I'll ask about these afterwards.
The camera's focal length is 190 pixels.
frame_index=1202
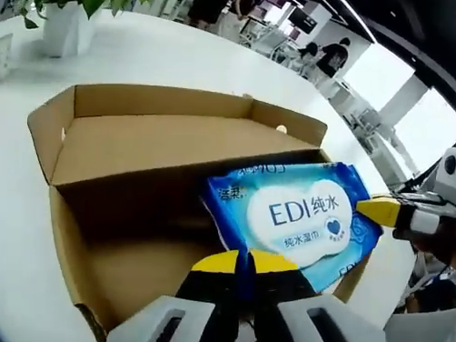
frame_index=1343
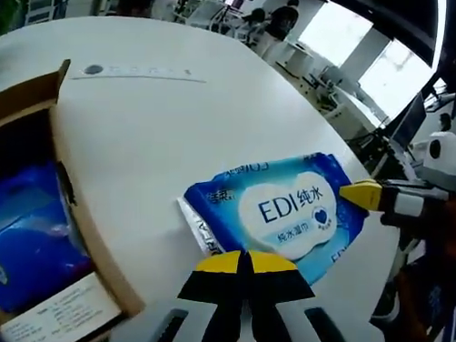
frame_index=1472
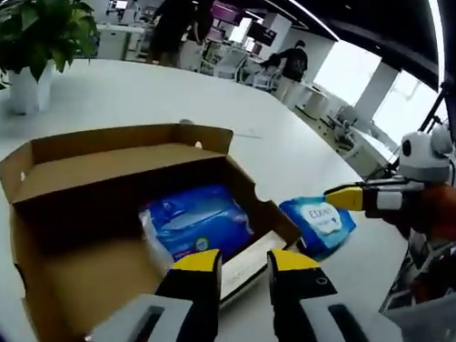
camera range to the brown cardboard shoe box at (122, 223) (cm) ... 22.0
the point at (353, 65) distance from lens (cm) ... 377.4
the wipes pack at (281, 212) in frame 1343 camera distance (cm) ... 15.1
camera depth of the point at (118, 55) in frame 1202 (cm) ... 32.0
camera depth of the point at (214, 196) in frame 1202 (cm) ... 13.8
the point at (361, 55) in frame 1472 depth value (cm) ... 352.2
